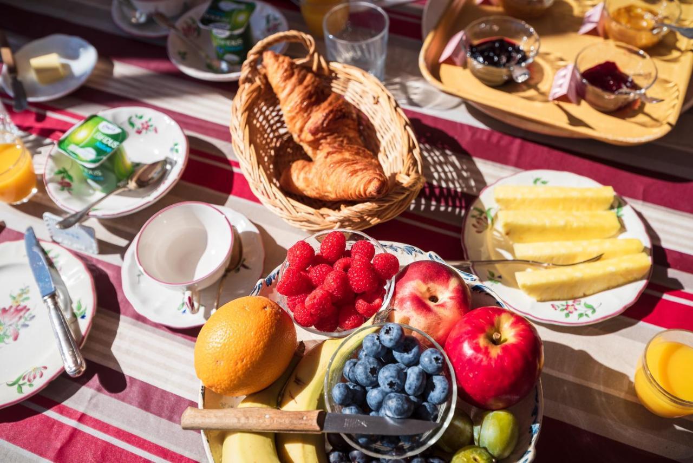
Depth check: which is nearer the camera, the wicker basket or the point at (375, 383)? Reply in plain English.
The point at (375, 383).
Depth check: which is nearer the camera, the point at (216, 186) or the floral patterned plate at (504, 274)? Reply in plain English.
The floral patterned plate at (504, 274).
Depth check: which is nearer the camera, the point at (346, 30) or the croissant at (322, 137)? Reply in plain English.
The croissant at (322, 137).
